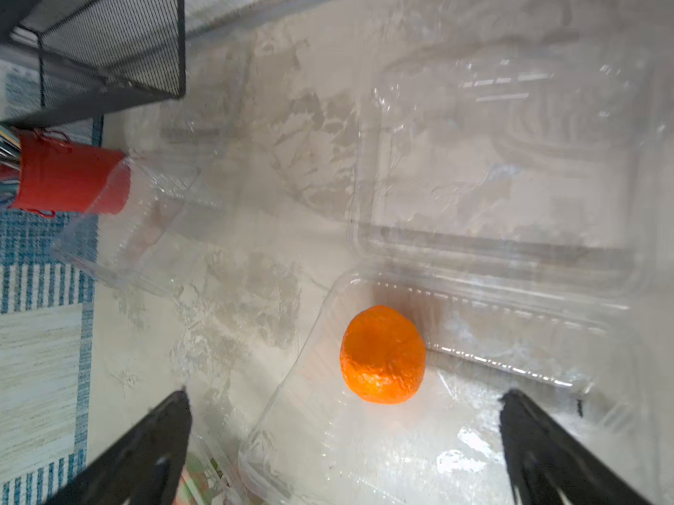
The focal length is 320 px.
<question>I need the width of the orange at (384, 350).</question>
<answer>5.6 centimetres</answer>
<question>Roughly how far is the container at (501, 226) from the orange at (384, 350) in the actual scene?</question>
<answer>10.7 centimetres</answer>
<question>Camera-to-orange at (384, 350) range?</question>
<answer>20.5 centimetres</answer>
